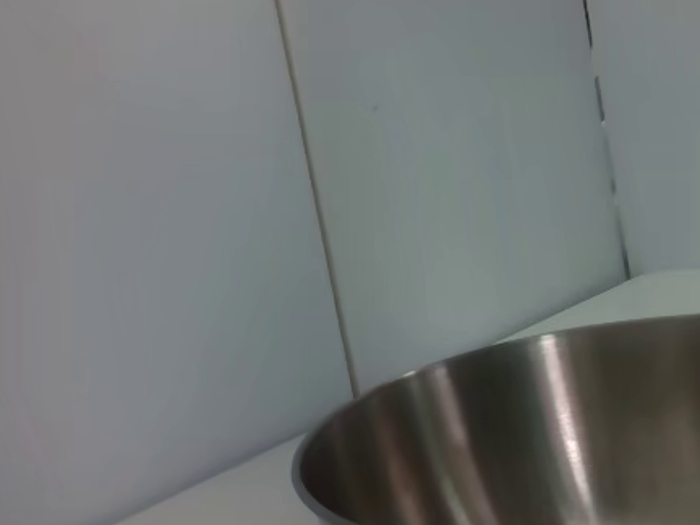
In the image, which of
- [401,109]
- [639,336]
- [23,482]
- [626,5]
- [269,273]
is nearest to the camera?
[639,336]

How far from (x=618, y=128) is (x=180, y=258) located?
1.639ft

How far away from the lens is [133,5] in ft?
1.979

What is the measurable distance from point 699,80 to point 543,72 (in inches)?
5.30

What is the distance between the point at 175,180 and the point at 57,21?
115 mm

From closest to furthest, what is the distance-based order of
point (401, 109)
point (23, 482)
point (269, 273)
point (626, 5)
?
point (23, 482) → point (269, 273) → point (401, 109) → point (626, 5)

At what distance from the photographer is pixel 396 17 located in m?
0.757

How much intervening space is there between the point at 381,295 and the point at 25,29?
31.3 centimetres

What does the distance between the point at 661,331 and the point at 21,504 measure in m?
0.358

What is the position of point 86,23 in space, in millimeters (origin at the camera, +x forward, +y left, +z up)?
(582, 153, 139)

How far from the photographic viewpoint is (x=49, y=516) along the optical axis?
0.561 m

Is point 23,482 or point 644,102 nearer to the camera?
point 23,482

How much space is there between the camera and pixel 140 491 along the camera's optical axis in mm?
599

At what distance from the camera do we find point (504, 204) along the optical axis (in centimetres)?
84.1

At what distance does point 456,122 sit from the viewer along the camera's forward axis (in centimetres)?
80.1

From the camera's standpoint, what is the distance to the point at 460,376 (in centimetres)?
39.9

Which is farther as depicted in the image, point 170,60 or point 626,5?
point 626,5

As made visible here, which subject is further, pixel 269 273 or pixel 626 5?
pixel 626 5

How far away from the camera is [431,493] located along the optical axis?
0.375 meters

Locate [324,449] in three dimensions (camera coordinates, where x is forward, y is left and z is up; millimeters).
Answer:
(339, 9, -64)

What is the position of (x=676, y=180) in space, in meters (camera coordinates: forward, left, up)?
(0.908, -0.301, 0.076)

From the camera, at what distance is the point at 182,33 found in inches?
24.65

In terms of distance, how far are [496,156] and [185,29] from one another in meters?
0.314
